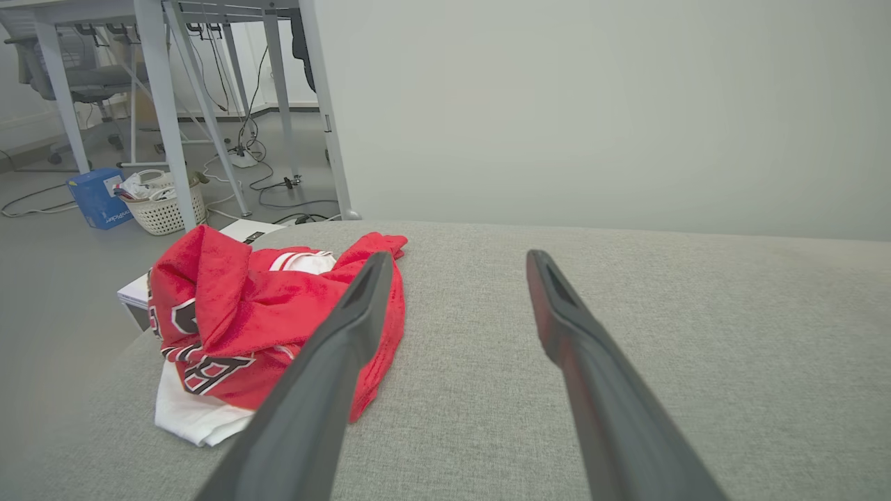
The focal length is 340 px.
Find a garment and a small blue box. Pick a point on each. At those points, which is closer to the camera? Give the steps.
Garment: at (237, 314), depth ≈ 22.3 cm
Small blue box: at (103, 207), depth ≈ 122.2 cm
Compare the depths: 22.3 < 122.2
Closer: garment
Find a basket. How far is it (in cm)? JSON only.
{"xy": [156, 213], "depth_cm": 115.7}
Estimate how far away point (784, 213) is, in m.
0.61
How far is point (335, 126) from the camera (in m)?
0.67
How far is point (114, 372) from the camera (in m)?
0.28
